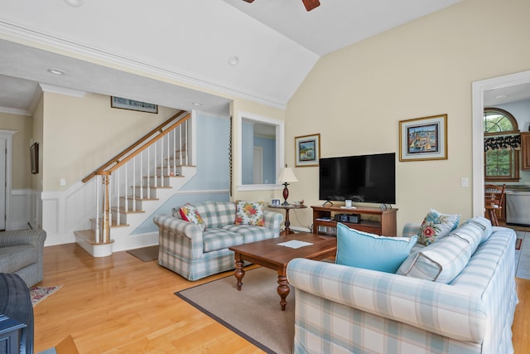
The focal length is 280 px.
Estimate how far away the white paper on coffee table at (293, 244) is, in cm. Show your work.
Edge pixels: (277, 244), (312, 244)
Real span ≈ 37.9 cm
Apparent span = 312 − 277 = 35 px
Depth = focal length × real span / apparent span = 280 × 37.9 / 35 = 303.2 cm
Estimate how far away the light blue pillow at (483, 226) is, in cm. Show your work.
Edge pixels: (469, 219), (485, 241)
Real span ≈ 22.2 cm
Apparent span = √((485 − 469)² + (241 − 219)²) = 27 px
Depth = focal length × real span / apparent span = 280 × 22.2 / 27 = 230.2 cm
